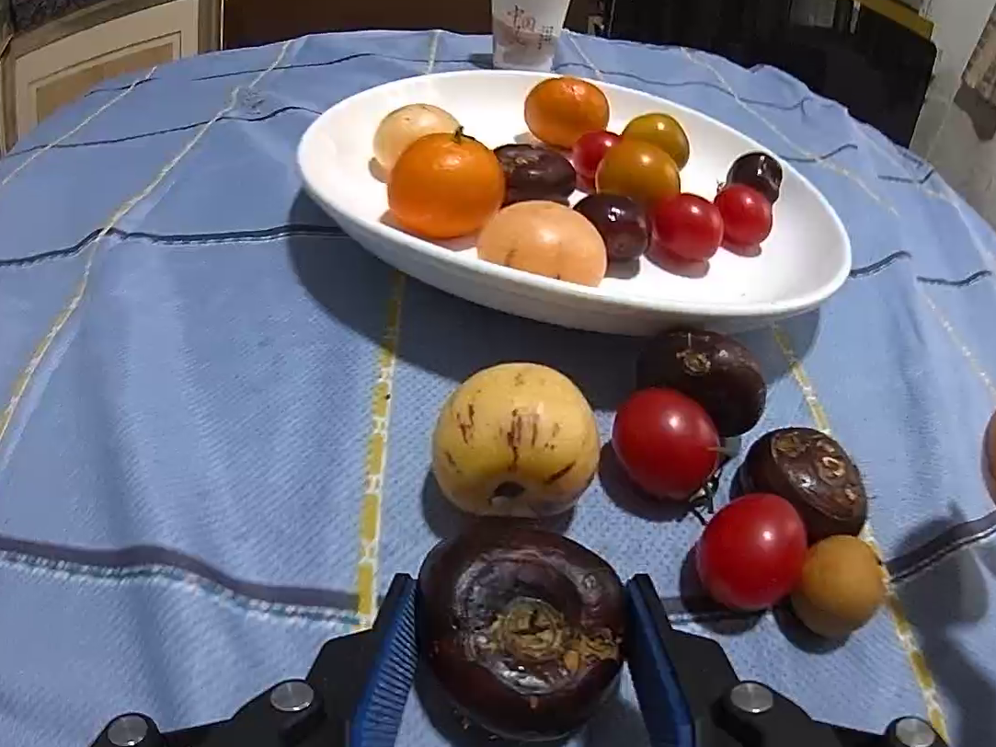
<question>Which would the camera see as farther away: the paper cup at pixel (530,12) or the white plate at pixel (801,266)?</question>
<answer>Checking the paper cup at pixel (530,12) against the white plate at pixel (801,266), the farther from the camera turns out to be the paper cup.</answer>
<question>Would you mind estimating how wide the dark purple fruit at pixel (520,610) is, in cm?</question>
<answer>A gripper closing on the dark purple fruit at pixel (520,610) needs an opening of about 4 centimeters.</answer>
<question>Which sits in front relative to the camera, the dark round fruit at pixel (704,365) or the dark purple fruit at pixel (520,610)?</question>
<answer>Between the dark round fruit at pixel (704,365) and the dark purple fruit at pixel (520,610), the lens is nearest to the dark purple fruit.</answer>
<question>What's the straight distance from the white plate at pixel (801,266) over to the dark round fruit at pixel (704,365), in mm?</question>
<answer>The distance from the white plate at pixel (801,266) to the dark round fruit at pixel (704,365) is 121 millimeters.</answer>
